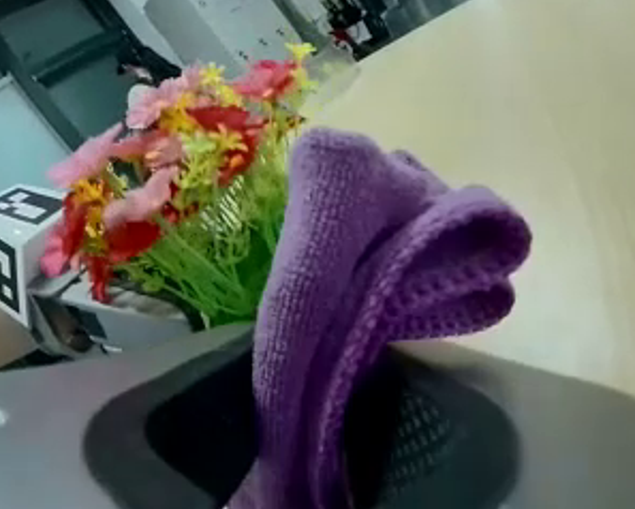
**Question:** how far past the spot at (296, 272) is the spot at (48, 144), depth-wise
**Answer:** 167.3 centimeters

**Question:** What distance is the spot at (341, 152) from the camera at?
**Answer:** 7.8 centimeters

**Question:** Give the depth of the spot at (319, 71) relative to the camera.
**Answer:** 71.2 centimeters

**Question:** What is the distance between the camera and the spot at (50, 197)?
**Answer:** 21.4 centimeters

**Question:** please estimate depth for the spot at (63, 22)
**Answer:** 171.9 centimeters

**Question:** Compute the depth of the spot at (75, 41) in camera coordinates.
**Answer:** 182.1 centimeters

